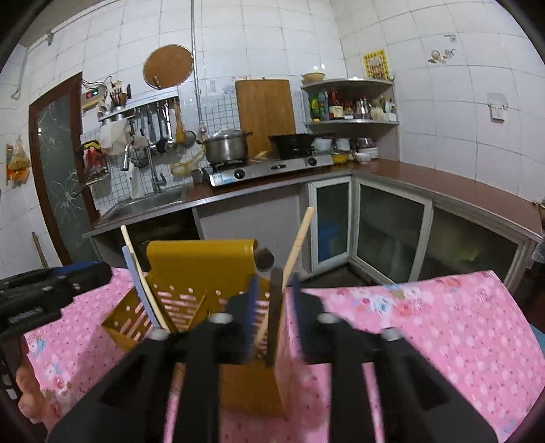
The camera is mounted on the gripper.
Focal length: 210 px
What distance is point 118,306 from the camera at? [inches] About 5.7 inches.
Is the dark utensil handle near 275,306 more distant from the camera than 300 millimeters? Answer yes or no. No.
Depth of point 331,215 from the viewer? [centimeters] About 123.0 centimeters.
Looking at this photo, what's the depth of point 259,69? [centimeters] About 127.6 centimeters.
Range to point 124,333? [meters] About 0.141 meters.
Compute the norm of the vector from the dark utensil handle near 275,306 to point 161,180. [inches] About 52.0 inches.
